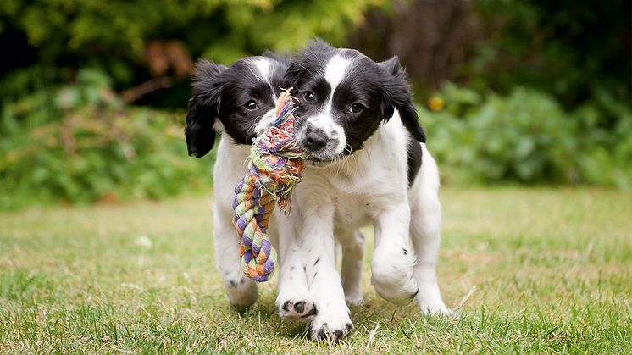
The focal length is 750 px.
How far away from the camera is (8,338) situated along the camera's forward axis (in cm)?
271

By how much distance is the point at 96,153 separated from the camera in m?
8.11

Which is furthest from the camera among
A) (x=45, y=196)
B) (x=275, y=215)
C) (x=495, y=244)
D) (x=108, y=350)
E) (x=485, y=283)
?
(x=45, y=196)

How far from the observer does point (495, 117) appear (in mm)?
8992

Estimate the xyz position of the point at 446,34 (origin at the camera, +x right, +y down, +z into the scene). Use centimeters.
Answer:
(202, -221, 1162)

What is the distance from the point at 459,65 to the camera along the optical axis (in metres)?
11.4

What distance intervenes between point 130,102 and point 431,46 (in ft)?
15.5

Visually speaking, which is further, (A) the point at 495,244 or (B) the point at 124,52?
(B) the point at 124,52

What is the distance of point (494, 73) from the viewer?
10414 mm

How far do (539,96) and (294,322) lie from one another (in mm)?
6639

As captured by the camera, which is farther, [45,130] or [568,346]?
[45,130]

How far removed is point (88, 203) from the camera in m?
7.91

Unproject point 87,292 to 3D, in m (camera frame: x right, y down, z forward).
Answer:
(-1.11, 0.56, 3.67)

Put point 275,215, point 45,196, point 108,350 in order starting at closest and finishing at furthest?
1. point 108,350
2. point 275,215
3. point 45,196

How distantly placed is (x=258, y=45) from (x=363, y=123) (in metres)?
6.27

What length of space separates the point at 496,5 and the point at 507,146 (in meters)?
1.92

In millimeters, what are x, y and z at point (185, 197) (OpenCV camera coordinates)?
(-1444, 226, 8367)

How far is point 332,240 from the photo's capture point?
3164mm

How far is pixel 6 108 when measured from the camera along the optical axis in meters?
8.70

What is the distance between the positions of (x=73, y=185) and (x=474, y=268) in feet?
16.0

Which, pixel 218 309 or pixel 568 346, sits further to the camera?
pixel 218 309

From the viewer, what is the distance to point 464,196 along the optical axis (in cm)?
793

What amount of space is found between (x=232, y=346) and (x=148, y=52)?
696cm
